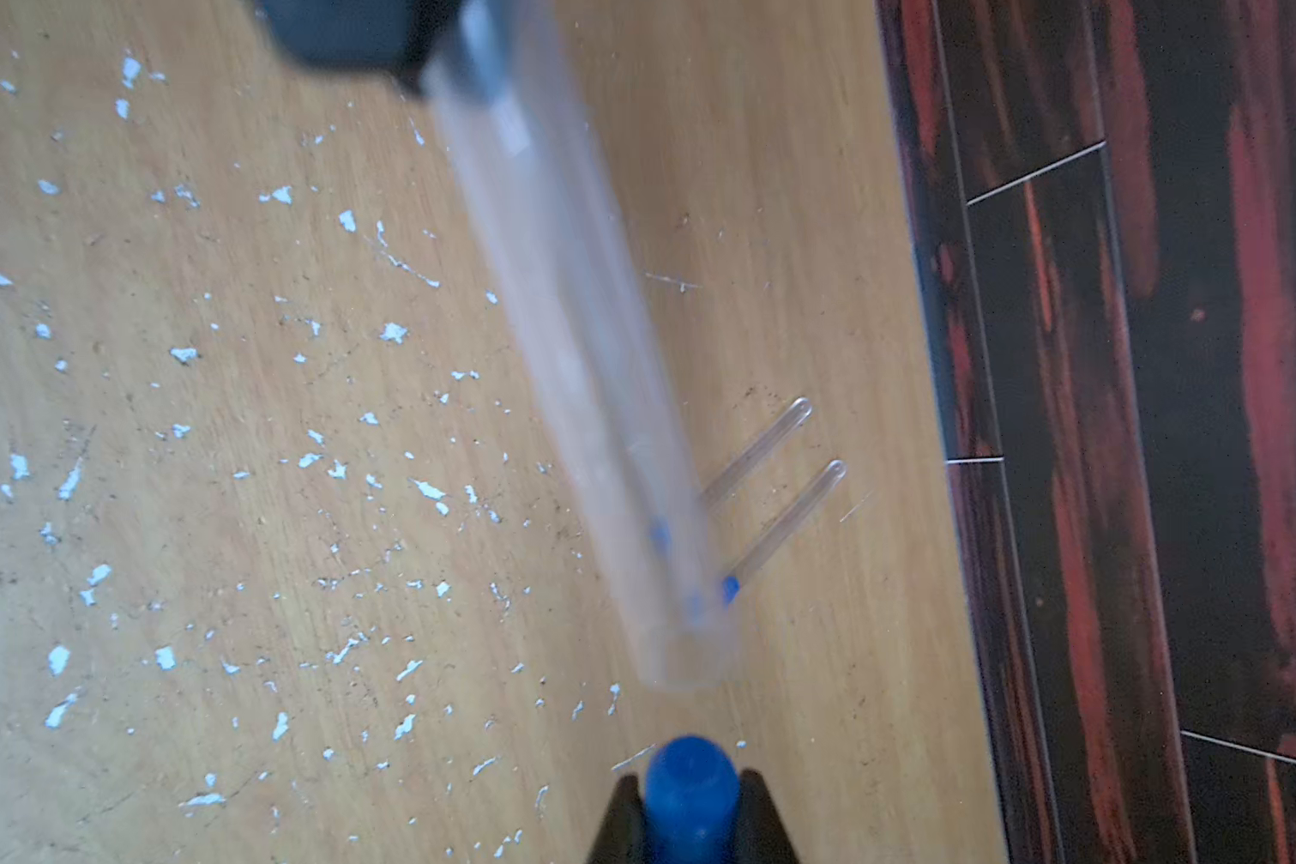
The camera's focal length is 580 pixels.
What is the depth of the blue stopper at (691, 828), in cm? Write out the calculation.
Actual size ≈ 1.2 cm
Opposite edges: (647, 826), (731, 831)
Size in pixels = √((731 - 647)² + (831 - 826)²) = 84 px
Distance = focal length × actual size / size in pixels = 580 × 1.2 / 84 = 8.3 cm
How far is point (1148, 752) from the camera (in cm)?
50.5
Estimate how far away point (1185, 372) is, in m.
0.431
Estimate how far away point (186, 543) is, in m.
0.233
